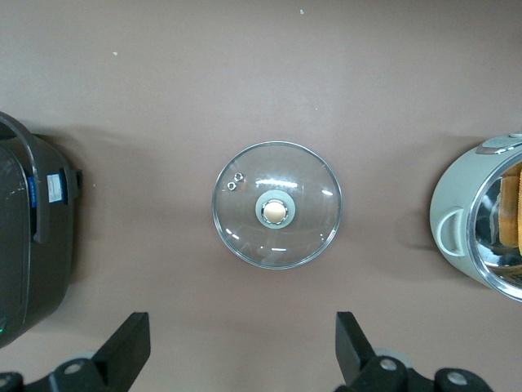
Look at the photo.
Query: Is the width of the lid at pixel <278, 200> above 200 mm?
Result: yes
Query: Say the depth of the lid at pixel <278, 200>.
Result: Its depth is about 562 mm.
